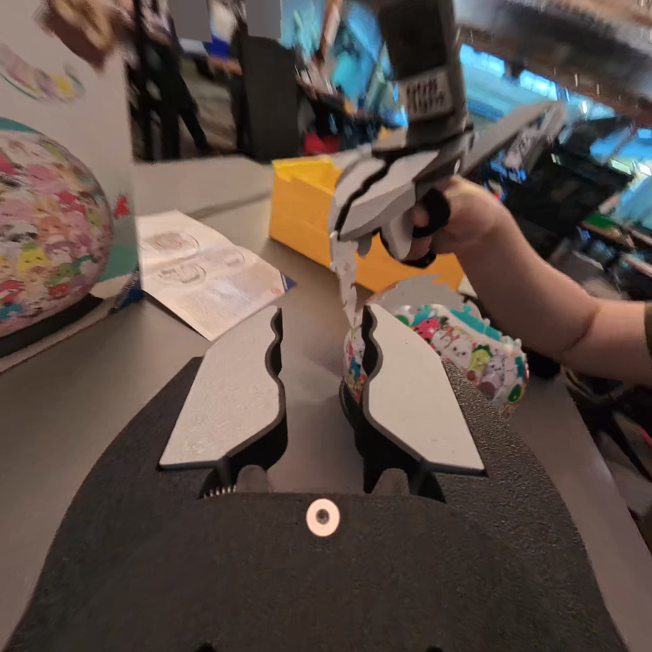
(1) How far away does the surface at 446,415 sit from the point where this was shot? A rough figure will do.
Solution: 7 cm
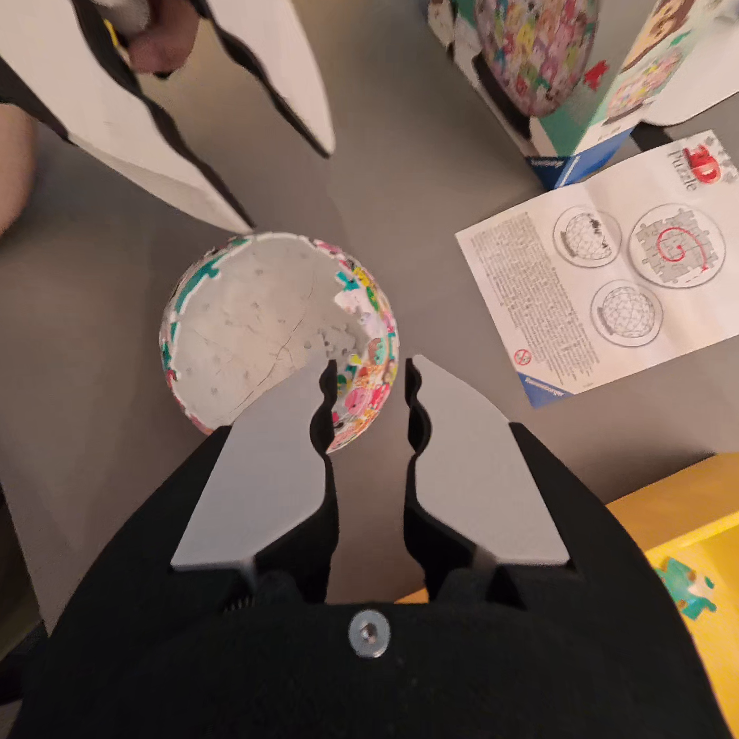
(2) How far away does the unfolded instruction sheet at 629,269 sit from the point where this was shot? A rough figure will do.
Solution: 27 cm
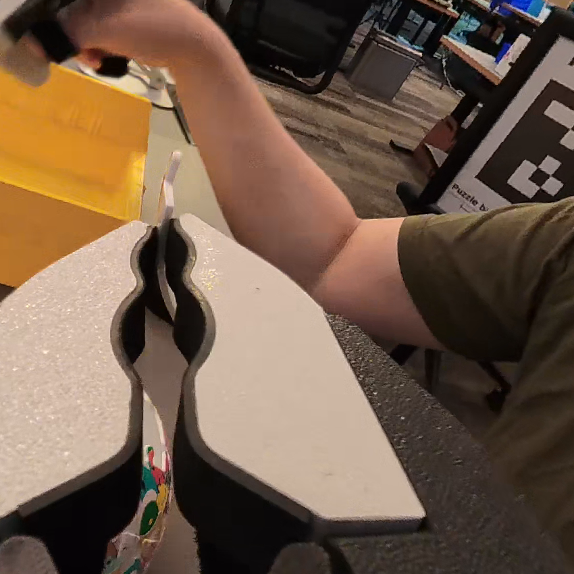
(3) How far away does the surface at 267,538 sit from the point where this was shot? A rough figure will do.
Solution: 7 cm
